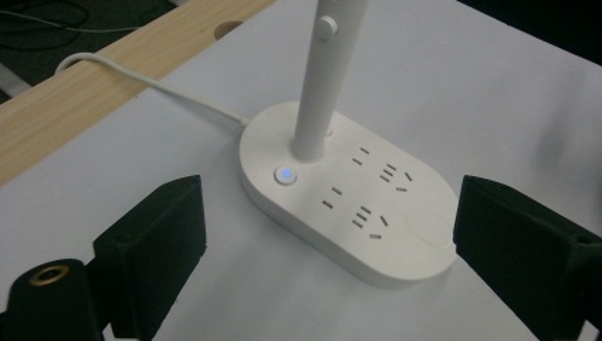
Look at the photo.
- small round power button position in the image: [286, 175]
